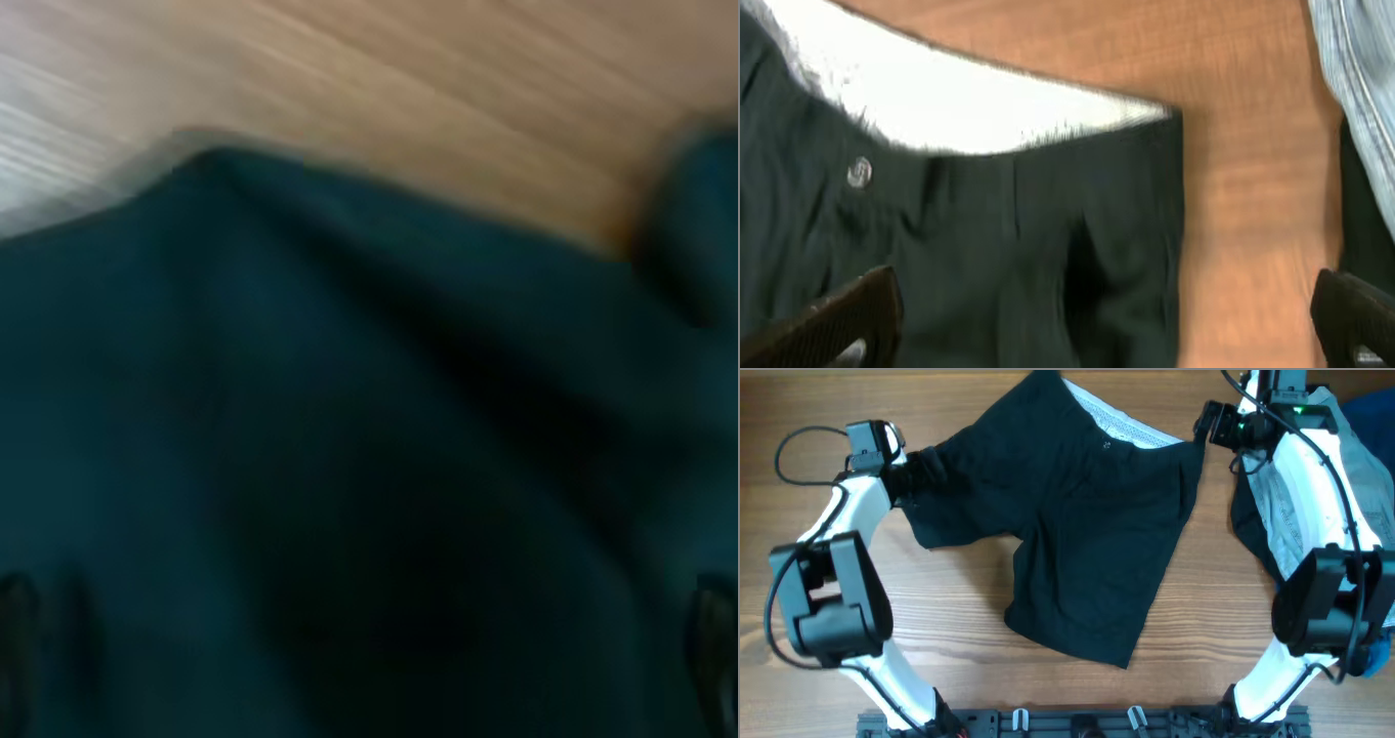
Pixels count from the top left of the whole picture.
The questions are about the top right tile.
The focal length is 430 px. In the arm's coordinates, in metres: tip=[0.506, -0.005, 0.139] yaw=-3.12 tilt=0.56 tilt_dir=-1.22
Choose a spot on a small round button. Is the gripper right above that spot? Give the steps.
Small round button: pixel (859, 171)
Where the gripper would land: (1170, 221)
Error right in the picture ≈ -0.208 m
Error up in the picture ≈ 0.026 m
Picture right, in the arm's axes = (cos(yaw), sin(yaw)) = (cos(-3.12), sin(-3.12)) = (-1.000, -0.022)
Picture up, in the arm's axes = (-sin(yaw), cos(yaw)) = (0.022, -1.000)
Move = error right × picture right + error up × picture up = -0.208 × (-1.000, -0.022) + 0.026 × (0.022, -1.000) = (0.209, -0.021) m
New position = tip + move = (0.506, -0.005) + (0.209, -0.021) = (0.715, -0.026) m
Distance to move = √(0.209² + (-0.021)²) = 0.210 m
Lined up (within 0.02 m)? 0.210 ≥ 0.02, so no
